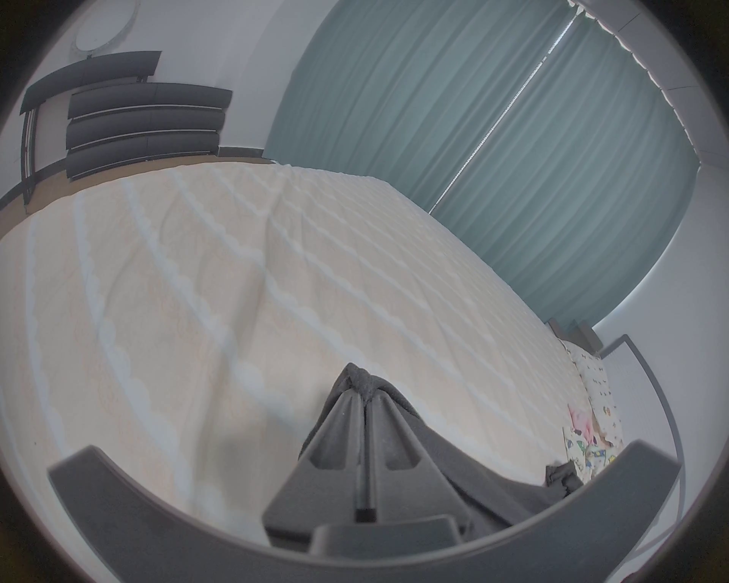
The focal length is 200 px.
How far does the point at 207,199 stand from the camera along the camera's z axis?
21.6 cm

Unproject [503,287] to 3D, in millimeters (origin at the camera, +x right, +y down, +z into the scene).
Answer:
(676, -17, 828)

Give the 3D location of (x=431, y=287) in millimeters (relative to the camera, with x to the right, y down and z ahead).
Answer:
(131, -6, 365)

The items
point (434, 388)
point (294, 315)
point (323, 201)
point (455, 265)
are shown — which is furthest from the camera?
point (455, 265)

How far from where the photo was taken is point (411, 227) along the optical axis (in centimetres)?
60.4

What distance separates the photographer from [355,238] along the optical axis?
13.59 inches

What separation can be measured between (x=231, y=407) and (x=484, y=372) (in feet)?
1.084

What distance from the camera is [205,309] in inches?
5.26

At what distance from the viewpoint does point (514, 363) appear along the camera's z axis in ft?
1.154

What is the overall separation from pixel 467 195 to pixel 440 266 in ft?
3.330

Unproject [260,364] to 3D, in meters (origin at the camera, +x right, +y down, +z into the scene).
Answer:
(-0.077, 0.055, 0.132)

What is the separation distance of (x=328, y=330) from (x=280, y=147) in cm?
205.4

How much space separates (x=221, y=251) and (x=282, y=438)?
0.184 m

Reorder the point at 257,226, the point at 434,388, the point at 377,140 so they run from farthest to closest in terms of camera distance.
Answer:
the point at 377,140 → the point at 257,226 → the point at 434,388

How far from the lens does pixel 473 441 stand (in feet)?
0.563

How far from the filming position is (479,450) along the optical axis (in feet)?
0.543

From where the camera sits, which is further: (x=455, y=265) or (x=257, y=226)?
(x=455, y=265)

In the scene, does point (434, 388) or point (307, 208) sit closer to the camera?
point (434, 388)

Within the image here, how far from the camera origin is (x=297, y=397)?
13.0 cm

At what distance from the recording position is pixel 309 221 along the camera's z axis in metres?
0.305

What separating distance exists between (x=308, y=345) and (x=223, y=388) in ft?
0.247

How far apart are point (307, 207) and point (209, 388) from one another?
0.322 meters

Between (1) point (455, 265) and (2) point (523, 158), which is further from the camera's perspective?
(2) point (523, 158)
